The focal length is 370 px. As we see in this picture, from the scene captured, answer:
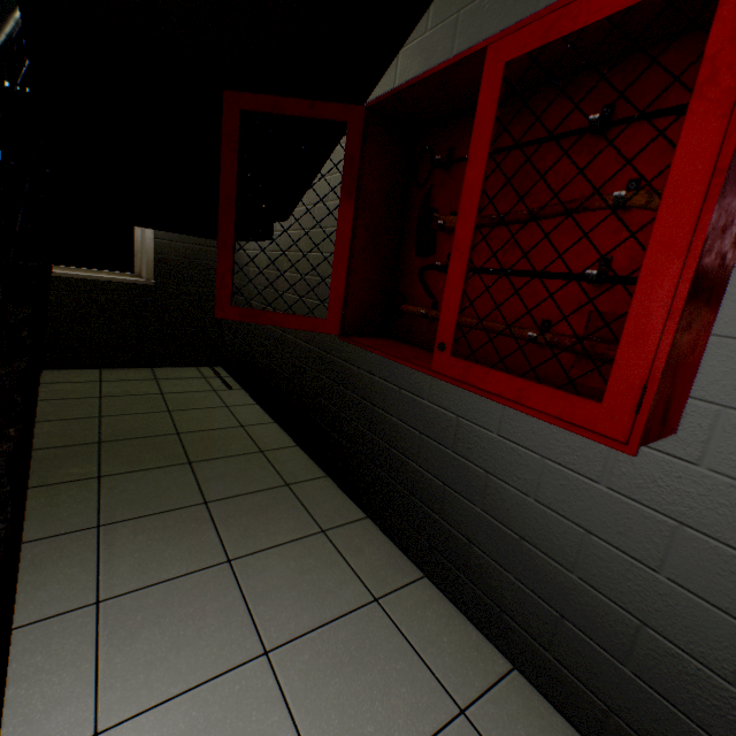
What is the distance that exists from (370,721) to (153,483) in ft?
5.72

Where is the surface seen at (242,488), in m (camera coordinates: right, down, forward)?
(-0.79, 0.76, 2.31)

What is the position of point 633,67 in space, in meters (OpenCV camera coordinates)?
(0.75, -0.85, 1.05)

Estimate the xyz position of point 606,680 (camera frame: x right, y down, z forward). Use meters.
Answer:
(0.75, 0.98, 1.15)

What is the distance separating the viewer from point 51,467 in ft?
7.41

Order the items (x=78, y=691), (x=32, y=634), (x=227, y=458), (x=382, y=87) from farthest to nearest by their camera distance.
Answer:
(x=227, y=458), (x=382, y=87), (x=32, y=634), (x=78, y=691)

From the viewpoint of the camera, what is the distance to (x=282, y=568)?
1.73 m

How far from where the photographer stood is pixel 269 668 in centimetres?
129

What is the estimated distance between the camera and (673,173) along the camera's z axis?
749mm

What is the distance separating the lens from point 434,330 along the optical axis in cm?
171

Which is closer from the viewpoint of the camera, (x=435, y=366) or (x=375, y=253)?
(x=435, y=366)

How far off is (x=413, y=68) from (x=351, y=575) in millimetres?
2462

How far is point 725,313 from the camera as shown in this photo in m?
0.91

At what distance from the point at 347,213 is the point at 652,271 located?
1241 millimetres

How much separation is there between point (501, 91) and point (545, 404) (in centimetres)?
91

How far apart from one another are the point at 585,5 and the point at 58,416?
3.81 m

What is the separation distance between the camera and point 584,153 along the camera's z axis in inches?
45.5

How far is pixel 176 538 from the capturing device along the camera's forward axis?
1827 millimetres

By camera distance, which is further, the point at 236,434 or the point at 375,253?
the point at 236,434

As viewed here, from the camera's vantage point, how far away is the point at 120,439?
269 cm

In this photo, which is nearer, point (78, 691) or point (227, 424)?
point (78, 691)

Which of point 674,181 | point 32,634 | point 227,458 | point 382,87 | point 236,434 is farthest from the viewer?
point 236,434

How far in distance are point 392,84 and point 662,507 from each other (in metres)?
2.18
